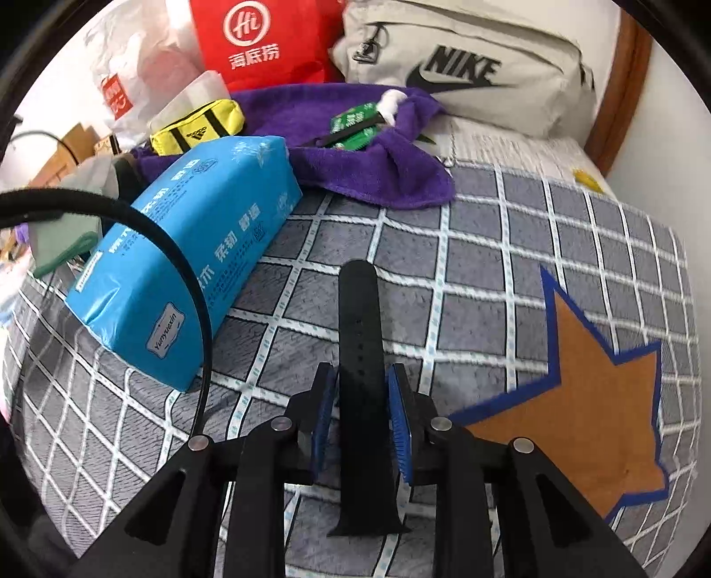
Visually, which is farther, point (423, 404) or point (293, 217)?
point (293, 217)

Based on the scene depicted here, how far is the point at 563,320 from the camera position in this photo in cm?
13.1

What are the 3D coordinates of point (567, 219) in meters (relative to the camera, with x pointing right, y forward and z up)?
(0.159, 0.161, 0.064)

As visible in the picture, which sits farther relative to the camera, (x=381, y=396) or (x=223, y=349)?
(x=223, y=349)

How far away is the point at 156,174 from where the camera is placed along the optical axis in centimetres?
20.2

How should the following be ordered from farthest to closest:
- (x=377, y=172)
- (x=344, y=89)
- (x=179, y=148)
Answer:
(x=344, y=89)
(x=179, y=148)
(x=377, y=172)

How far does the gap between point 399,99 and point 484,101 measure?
0.122 meters

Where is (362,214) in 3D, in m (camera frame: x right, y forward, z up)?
(0.000, 0.175, 0.058)

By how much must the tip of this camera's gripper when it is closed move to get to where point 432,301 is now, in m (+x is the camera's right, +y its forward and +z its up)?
(0.036, 0.011, 0.037)

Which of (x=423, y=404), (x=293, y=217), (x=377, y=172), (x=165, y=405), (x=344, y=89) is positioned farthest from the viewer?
(x=344, y=89)

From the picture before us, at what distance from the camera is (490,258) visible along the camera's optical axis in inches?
6.02

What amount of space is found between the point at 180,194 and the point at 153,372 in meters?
0.090

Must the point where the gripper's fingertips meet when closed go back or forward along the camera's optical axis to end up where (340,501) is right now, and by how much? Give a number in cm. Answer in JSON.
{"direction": "back", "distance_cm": 4.2}

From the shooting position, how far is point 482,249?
0.156 meters

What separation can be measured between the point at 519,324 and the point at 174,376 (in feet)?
0.591

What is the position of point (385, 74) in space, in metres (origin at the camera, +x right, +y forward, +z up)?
(0.030, 0.253, 0.283)

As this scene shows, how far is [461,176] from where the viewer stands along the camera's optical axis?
0.187 metres

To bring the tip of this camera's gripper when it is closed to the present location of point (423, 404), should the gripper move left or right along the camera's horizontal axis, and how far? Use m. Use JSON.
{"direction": "right", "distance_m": 0.021}

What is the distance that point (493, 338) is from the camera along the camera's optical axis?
0.128 meters

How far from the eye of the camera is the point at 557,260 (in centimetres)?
15.0

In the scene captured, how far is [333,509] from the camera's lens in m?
0.085

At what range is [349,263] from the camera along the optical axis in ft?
0.489

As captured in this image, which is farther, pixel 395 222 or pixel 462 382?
pixel 395 222

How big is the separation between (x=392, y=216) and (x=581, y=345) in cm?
14.5

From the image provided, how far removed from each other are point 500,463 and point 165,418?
0.155m

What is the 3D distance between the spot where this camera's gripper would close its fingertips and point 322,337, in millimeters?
28

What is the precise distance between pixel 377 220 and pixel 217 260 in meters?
0.100
